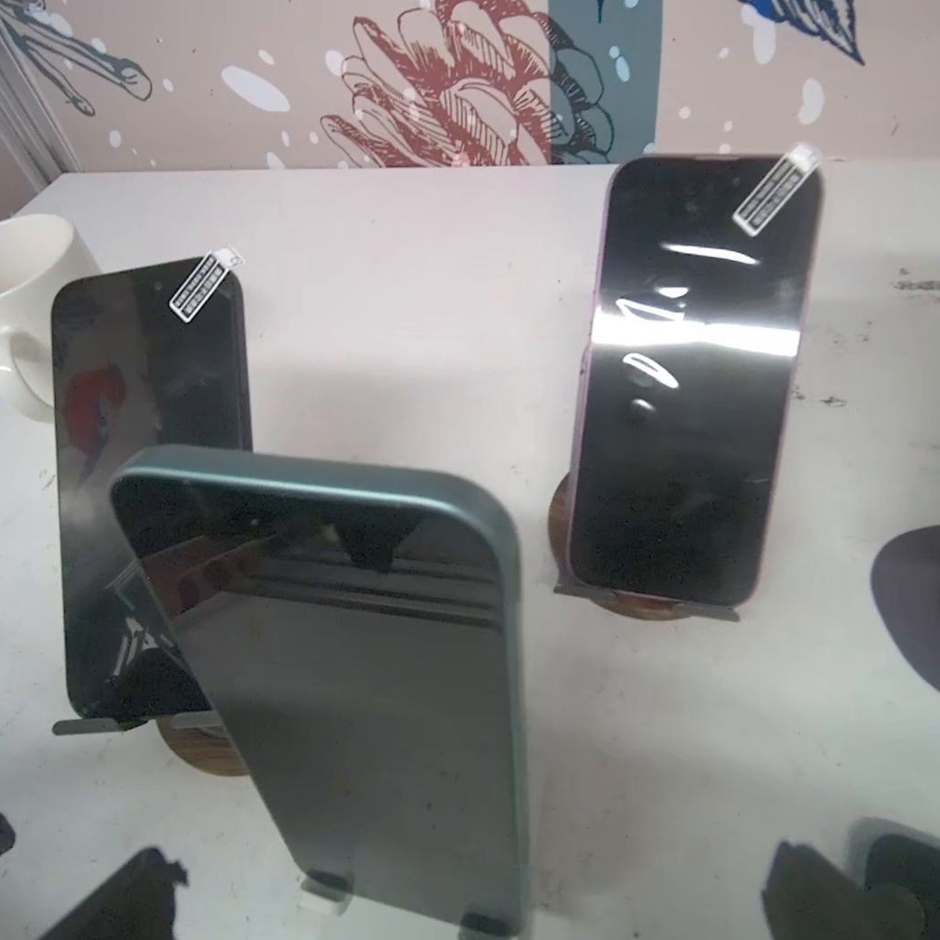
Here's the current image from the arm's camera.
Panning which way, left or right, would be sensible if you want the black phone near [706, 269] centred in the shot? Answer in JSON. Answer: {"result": "right"}
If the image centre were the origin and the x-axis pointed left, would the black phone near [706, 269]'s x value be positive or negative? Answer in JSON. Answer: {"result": "negative"}
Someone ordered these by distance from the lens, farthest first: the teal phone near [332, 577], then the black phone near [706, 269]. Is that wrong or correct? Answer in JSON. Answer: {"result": "wrong"}
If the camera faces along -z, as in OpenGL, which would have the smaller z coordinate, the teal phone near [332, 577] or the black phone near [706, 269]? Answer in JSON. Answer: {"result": "the black phone"}
